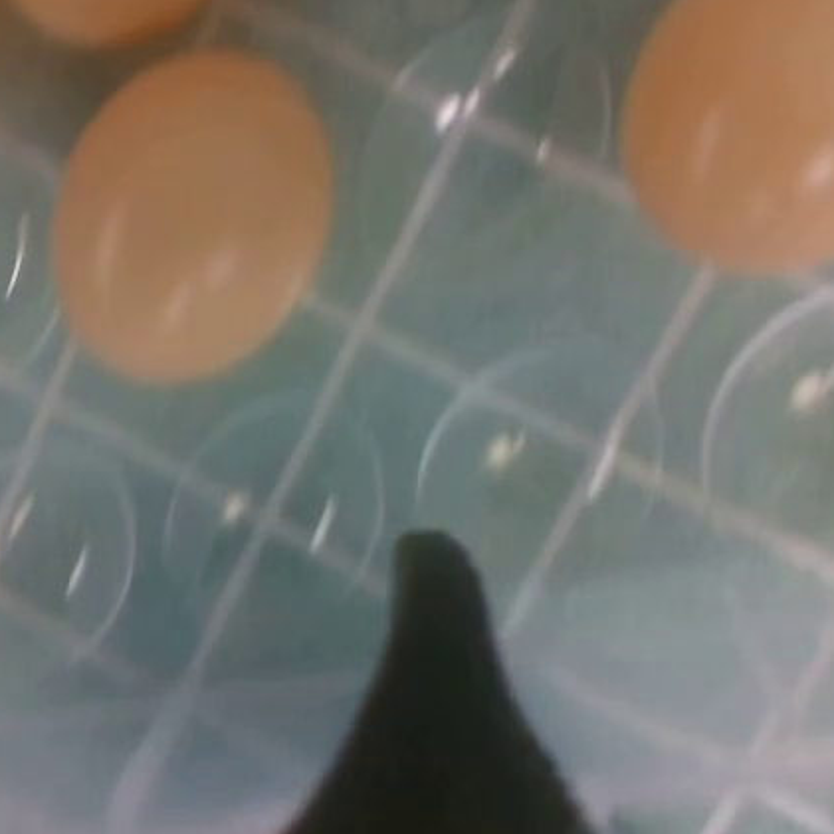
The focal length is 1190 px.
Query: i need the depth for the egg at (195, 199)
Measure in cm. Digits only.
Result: 18.3
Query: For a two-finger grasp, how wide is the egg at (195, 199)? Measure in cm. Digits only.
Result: 4.2
